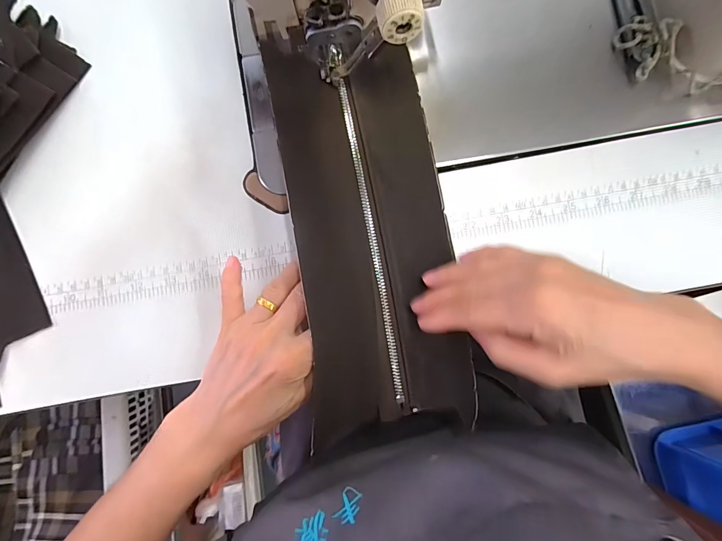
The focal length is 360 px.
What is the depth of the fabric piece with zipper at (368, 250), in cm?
26.3
